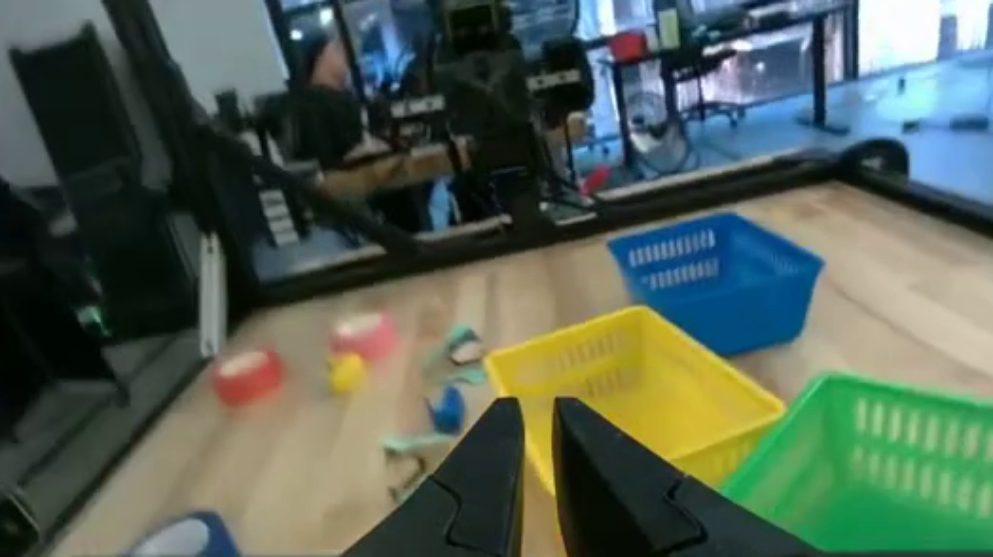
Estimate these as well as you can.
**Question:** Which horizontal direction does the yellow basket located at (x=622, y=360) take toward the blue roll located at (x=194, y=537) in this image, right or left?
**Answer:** left

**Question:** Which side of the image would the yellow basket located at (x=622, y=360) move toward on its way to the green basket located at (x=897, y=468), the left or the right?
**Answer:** right

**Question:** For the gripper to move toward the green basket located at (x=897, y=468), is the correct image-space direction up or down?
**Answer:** down

